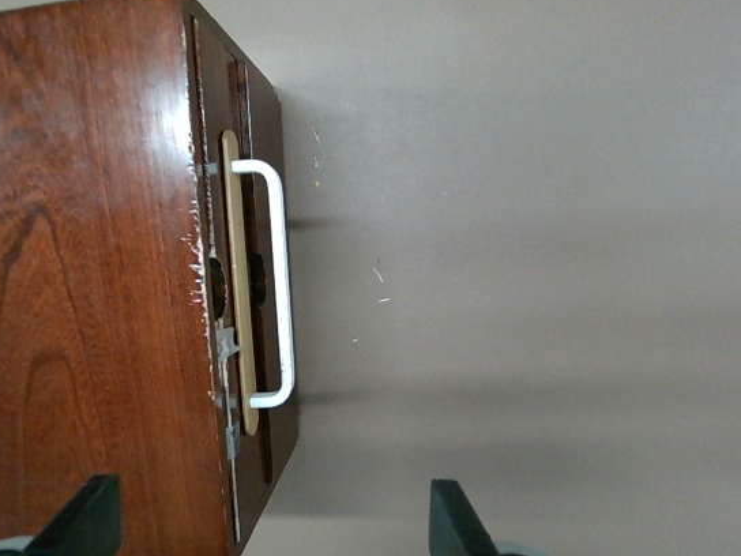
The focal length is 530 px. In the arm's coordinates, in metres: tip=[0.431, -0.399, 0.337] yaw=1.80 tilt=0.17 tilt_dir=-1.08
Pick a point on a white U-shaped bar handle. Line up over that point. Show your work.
White U-shaped bar handle: at (264, 399)
Spot straight below the gripper: (359, 308)
Error right in the image ≈ -0.051 m
Error up in the image ≈ -0.035 m
Image right, in the arm's axes = (cos(yaw), sin(yaw)) = (cos(1.80), sin(1.80)) = (-0.227, 0.974)
Image up, in the arm's axes = (-sin(yaw), cos(yaw)) = (-0.974, -0.227)
Move = error right × image right + error up × image up = -0.051 × (-0.227, 0.974) + (-0.035) × (-0.974, -0.227) = (0.046, -0.042) m
New position = tip + move = (0.431, -0.399) + (0.046, -0.042) = (0.477, -0.441) m
Length of the move = √(0.046² + (-0.042)²) = 0.062 m
Lined up before moving (within 0.02 m)? 0.062 ≥ 0.02, so no
